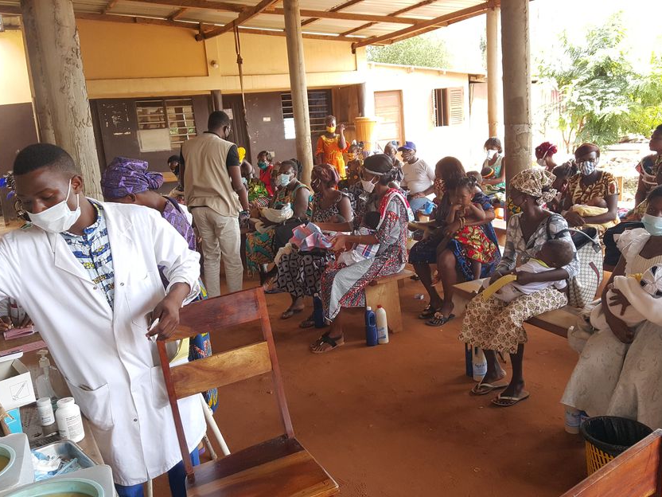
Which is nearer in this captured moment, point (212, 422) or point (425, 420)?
point (212, 422)

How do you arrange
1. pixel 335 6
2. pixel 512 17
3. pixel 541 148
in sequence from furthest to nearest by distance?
pixel 335 6 > pixel 541 148 > pixel 512 17

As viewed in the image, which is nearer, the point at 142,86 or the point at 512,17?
the point at 512,17

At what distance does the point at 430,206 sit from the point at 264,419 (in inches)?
187

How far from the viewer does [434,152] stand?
17.1 meters

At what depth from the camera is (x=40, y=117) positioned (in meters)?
5.30

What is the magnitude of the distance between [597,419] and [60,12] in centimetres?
433

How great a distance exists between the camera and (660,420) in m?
2.74

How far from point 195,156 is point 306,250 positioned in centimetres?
142

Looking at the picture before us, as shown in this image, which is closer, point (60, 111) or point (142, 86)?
point (60, 111)

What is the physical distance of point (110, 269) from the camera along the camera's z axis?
2.10 meters

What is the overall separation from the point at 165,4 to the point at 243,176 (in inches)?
145

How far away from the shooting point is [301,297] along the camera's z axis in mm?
6023

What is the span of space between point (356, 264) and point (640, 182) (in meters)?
3.22

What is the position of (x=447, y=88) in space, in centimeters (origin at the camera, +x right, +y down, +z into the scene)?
(348, -475, 1684)

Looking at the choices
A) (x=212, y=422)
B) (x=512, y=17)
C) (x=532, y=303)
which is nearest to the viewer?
(x=212, y=422)

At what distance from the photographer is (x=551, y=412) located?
353cm

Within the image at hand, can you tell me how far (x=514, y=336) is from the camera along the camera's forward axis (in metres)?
3.46

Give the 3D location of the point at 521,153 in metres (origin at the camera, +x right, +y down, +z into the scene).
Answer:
(1.86, -0.93, 5.47)

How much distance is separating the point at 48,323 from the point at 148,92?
448 inches

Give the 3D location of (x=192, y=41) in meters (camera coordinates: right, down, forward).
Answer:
(-3.04, -4.56, 12.82)

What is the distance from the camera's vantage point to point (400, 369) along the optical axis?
14.6ft

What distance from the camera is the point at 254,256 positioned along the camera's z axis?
700 cm
